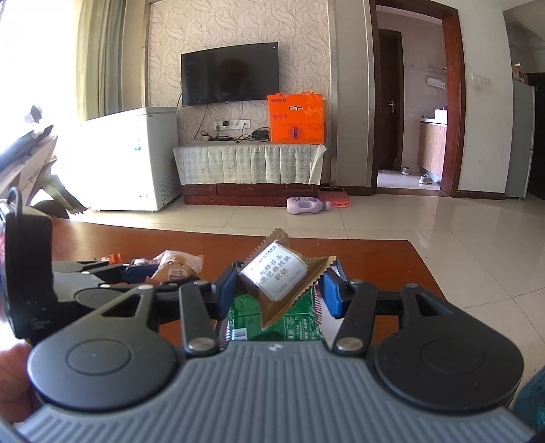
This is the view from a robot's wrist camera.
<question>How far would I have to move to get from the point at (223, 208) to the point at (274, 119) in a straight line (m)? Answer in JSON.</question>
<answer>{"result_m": 0.83}</answer>
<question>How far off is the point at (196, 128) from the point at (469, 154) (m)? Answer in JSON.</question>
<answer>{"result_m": 2.87}</answer>
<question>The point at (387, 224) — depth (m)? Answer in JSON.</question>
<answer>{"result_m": 1.71}</answer>
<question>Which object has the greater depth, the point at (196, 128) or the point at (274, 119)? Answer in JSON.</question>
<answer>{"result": "point at (196, 128)"}</answer>
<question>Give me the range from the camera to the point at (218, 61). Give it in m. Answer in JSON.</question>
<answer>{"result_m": 2.03}</answer>
